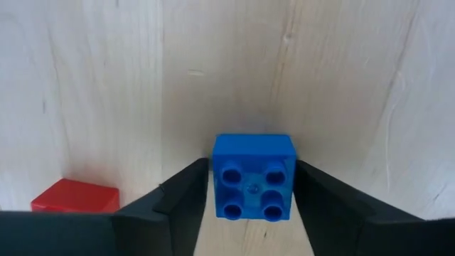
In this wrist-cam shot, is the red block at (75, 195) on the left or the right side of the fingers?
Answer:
The side of the gripper that the red block at (75, 195) is on is the left.
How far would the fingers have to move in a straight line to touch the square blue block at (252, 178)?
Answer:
Right now, the square blue block at (252, 178) is 0.022 m from the gripper tips.
